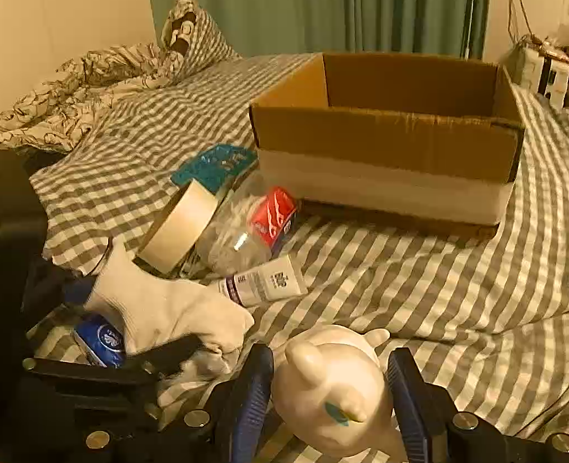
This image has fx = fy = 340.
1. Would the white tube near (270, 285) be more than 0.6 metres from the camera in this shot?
No.
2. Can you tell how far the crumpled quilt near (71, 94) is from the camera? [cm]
Looks like 64.3 centimetres.
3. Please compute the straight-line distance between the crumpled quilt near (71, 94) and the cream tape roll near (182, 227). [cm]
Looks like 65.3 centimetres.
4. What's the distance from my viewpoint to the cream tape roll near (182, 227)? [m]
Roughly 0.267 metres.
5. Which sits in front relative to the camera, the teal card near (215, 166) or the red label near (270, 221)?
The red label is nearer the lens.
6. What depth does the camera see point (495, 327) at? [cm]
Roughly 21.8 centimetres.
